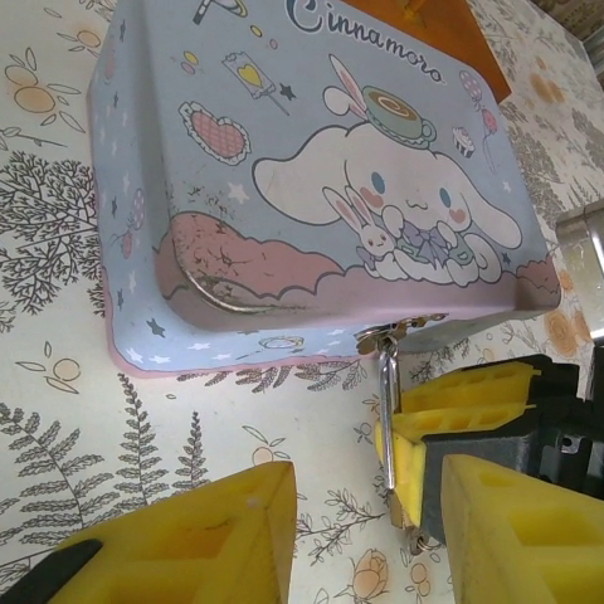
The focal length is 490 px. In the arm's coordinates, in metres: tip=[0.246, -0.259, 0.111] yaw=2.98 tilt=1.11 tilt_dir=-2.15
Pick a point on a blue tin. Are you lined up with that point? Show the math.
Blue tin: at (318, 164)
Spot straight below the gripper: (184, 520)
Gap right in the picture ≈ -0.003 m
Gap up in the picture ≈ 0.094 m
Picture right, in the arm's axes = (cos(yaw), sin(yaw)) = (cos(2.98), sin(2.98)) = (-0.987, 0.161)
Picture up, in the arm's axes = (-sin(yaw), cos(yaw)) = (-0.161, -0.987)
Move = gap right * picture right + gap up * picture up = -0.003 * (-0.987, 0.161) + 0.094 * (-0.161, -0.987) = (-0.012, -0.093) m
New position = tip + move = (0.246, -0.259) + (-0.012, -0.093) = (0.234, -0.352) m
Length of the move = sqrt((-0.012)^2 + (-0.093)^2) = 0.094 m
Lined up (within 0.02 m)? 0.094 >= 0.02, so no
